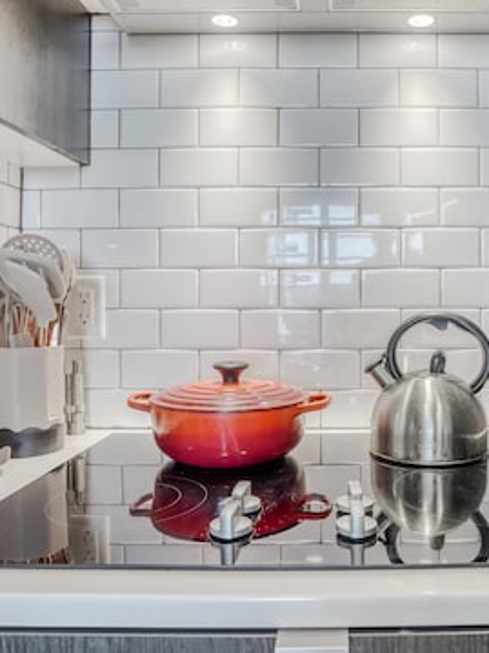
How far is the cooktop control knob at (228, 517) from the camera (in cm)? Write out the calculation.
Edges: (231, 497), (231, 542)
Actual size ≈ 5.4 cm
Apparent size = 542 − 497 = 45 px
Focal length ≈ 710 px
Depth = focal length × actual size ÷ apparent size = 710 × 5.4 ÷ 45 = 85.2 cm
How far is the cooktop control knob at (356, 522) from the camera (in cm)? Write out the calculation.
Edges: (356, 496), (356, 543)
Actual size ≈ 5.5 cm
Apparent size = 543 − 496 = 47 px
Depth = focal length × actual size ÷ apparent size = 710 × 5.5 ÷ 47 = 83.1 cm
